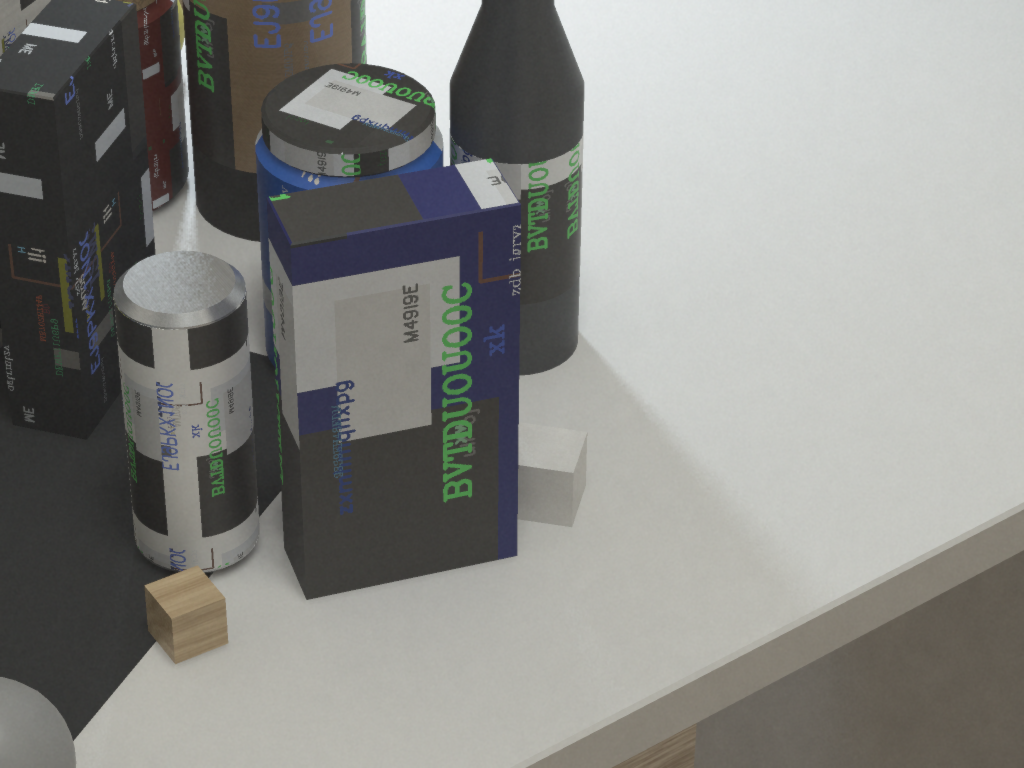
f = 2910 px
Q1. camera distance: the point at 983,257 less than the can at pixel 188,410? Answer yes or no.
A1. no

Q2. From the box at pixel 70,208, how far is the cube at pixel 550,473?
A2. 0.23 m

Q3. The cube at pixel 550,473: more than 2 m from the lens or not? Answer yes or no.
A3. no

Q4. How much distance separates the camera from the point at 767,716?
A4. 2.21 m

